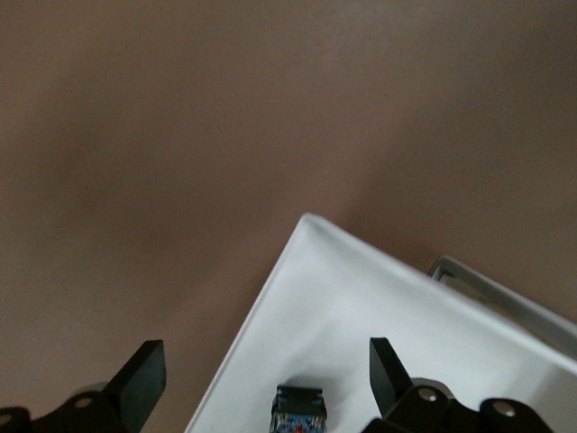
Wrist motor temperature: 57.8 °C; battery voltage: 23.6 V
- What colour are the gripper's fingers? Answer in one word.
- Black
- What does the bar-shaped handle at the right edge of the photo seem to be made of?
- It seems to be made of grey metal.
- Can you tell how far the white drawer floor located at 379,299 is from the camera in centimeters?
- Maybe 23.0 cm.
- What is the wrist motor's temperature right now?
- 57.8 °C
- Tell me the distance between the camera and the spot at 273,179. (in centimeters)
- Estimated at 37.0 cm.
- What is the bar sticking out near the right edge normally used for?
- Gripping and pulling
